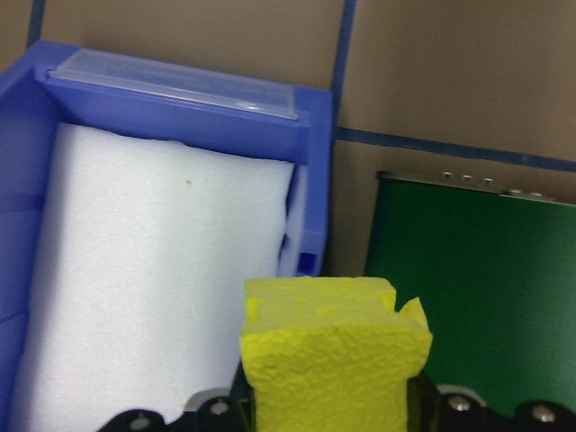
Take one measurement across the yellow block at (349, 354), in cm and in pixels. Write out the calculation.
True span ≈ 5.6 cm
Edges: (241, 354), (428, 354)
Span in the image = 428 - 241 = 187 px
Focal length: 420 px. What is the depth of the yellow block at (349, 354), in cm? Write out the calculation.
Depth = focal length × true span / span in the image = 420 × 5.6 / 187 = 12.6 cm
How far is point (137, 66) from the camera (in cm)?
29.6
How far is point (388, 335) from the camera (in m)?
0.123
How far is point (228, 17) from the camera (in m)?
0.333
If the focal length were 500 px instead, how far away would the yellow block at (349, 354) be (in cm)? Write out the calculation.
Depth = focal length × true span / span in the image = 500 × 5.6 / 187 = 15.0 cm
